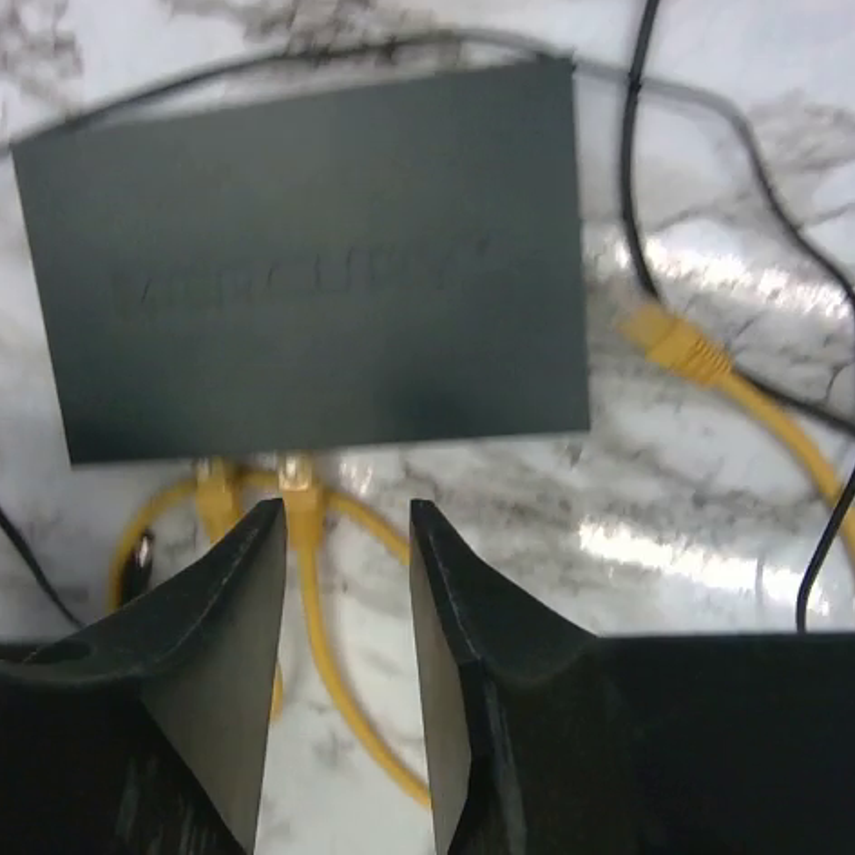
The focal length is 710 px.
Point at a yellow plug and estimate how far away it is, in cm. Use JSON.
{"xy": [672, 343], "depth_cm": 20.7}
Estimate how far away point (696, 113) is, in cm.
19.7
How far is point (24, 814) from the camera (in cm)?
4.5
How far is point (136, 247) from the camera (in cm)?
20.3
